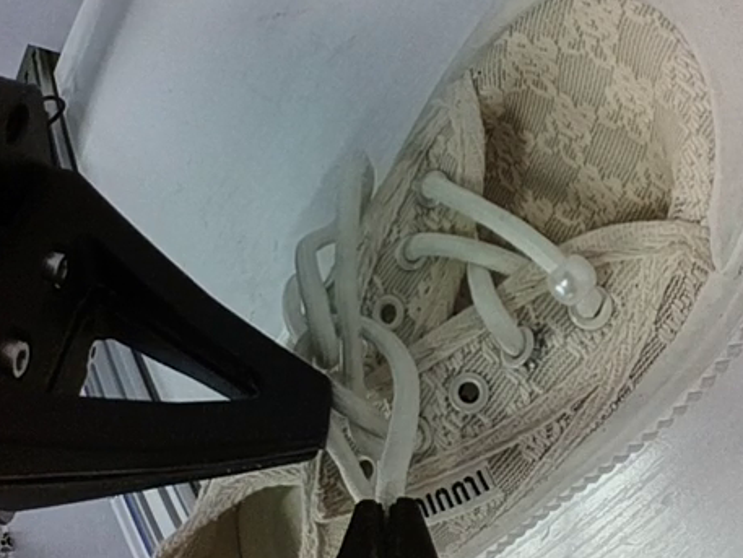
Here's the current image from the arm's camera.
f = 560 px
Q1. What's the straight-line gap from fingertip to the shoe? Report lengths in millimetres. No need to be exact. Leave out the unit.
A1. 96

